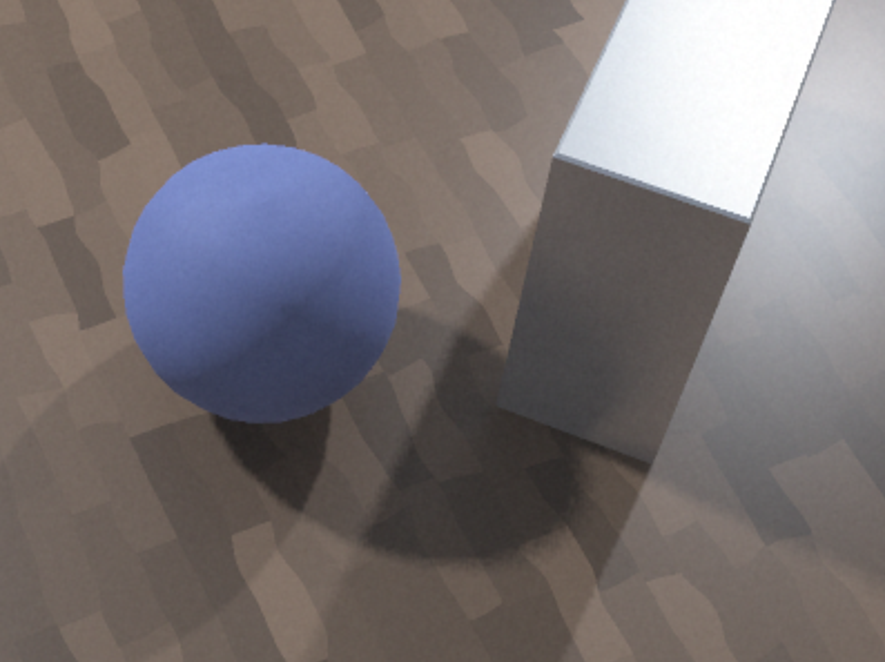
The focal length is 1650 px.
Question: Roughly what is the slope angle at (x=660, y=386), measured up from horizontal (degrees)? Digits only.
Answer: 90

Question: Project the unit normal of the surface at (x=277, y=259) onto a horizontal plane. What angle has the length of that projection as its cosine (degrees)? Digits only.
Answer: 65

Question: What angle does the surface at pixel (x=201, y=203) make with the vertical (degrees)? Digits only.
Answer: 67

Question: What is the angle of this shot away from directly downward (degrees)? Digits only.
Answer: 35

